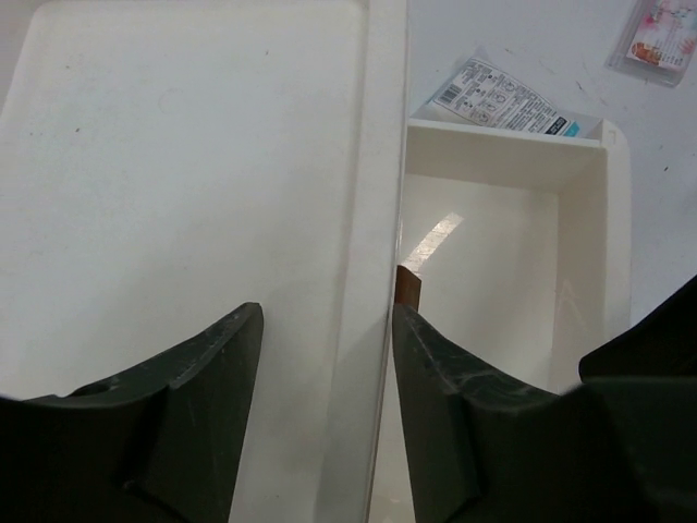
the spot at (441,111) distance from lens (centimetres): 39.0
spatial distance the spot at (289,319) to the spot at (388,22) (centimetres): 12.0
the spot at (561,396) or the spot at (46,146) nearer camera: spot at (561,396)
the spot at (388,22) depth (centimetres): 16.4
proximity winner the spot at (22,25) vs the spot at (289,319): spot at (289,319)
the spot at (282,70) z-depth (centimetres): 17.3
